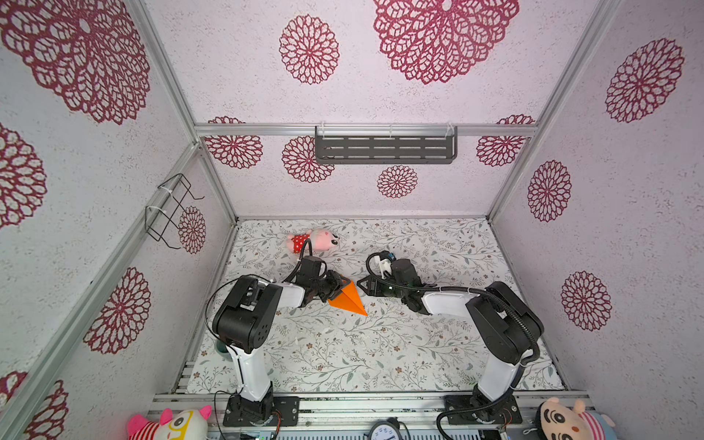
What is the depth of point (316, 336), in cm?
89.3
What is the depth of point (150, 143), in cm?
76.5
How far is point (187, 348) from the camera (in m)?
0.919
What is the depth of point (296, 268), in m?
0.819
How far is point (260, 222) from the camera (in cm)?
122.6
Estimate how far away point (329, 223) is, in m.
1.221
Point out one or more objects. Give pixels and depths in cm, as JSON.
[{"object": "pink white plush toy", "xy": [186, 424], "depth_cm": 67.1}]
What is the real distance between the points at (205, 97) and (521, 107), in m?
1.045
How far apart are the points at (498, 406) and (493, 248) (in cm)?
66.6
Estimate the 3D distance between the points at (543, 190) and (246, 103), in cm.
106.0
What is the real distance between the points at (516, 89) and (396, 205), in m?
0.585
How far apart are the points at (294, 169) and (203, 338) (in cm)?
69.1
